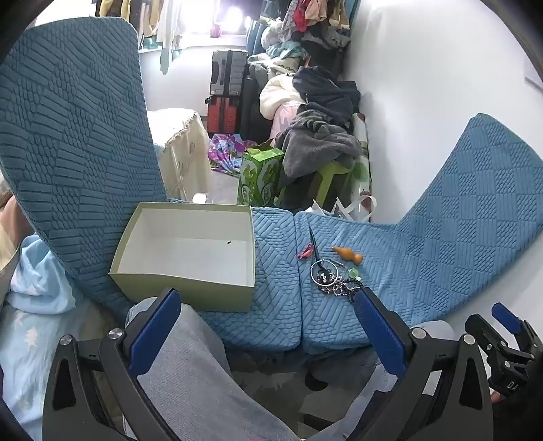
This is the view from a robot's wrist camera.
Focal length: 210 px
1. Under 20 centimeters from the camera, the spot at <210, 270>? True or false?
False
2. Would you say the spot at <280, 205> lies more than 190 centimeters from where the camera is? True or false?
False
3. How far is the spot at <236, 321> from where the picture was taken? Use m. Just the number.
0.354
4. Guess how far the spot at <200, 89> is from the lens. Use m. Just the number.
1.833
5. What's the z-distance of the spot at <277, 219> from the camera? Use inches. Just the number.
21.6
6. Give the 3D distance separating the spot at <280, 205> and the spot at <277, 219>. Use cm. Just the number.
59.9
